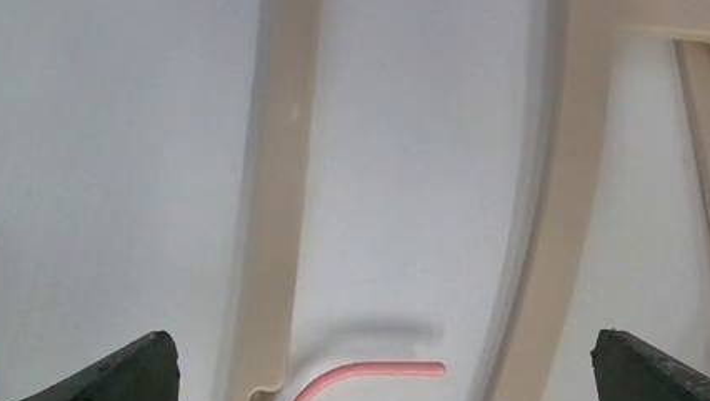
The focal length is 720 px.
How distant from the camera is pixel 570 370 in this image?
0.229 meters

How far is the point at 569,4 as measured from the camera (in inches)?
10.06

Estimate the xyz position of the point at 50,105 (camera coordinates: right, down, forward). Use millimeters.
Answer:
(-100, -31, 245)

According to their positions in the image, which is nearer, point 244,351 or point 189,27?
point 244,351

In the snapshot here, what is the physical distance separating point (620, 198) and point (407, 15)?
0.099 m

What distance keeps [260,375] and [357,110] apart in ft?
0.311

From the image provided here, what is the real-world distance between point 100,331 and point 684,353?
19.2 centimetres

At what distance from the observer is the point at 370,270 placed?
23.6cm

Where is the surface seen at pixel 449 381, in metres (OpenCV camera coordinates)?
(0.031, 0.059, 0.228)

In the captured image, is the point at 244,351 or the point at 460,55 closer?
the point at 244,351

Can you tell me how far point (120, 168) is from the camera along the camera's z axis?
241 millimetres

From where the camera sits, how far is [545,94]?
25.5 cm

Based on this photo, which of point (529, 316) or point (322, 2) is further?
point (322, 2)

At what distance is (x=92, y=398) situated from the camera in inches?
4.25

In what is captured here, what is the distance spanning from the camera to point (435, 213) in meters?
0.242

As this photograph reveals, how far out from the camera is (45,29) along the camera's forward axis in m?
0.252

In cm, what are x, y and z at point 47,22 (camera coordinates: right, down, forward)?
(-10.3, -5.9, 25.3)

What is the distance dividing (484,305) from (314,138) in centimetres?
8.0

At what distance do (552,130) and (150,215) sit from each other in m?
0.139

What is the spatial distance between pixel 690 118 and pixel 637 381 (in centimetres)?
16.4

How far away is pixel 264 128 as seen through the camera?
0.804 feet
